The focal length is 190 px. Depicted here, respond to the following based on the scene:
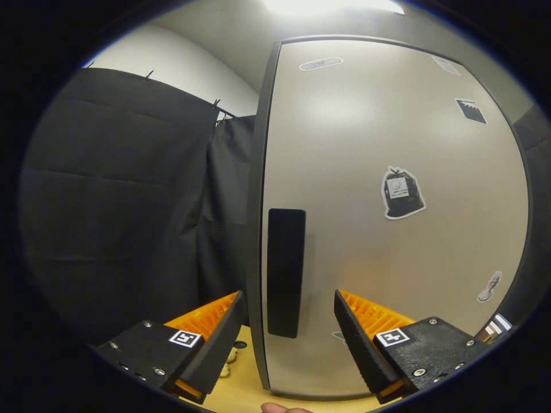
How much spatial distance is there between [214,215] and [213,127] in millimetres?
725

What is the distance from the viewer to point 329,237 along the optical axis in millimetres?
166

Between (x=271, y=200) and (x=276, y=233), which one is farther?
(x=271, y=200)

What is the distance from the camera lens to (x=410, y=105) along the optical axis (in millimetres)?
132

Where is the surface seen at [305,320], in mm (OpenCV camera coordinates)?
(31, 146, 167)

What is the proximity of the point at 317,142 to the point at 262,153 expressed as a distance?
0.205 ft

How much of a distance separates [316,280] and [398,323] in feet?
0.345

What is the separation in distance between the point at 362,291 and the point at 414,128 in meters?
0.200

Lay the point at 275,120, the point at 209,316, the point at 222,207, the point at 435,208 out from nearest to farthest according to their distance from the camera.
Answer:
the point at 209,316, the point at 435,208, the point at 275,120, the point at 222,207

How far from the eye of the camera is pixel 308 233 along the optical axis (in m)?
0.173

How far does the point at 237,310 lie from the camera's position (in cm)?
12.0

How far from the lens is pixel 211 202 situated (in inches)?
35.60

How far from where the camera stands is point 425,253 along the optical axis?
127 millimetres

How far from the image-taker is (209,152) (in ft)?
3.352

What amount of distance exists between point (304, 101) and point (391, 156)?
0.122 meters

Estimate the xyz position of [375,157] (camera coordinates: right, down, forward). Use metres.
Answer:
(0.095, -0.055, 0.152)

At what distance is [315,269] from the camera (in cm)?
16.8

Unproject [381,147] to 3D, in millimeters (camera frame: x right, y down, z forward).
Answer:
(103, -67, 149)

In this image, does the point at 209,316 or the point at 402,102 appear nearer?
the point at 209,316

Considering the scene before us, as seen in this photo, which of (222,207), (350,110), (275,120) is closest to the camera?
(350,110)

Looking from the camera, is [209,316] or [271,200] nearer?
[209,316]

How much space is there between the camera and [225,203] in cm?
89.3

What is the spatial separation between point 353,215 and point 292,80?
0.211m
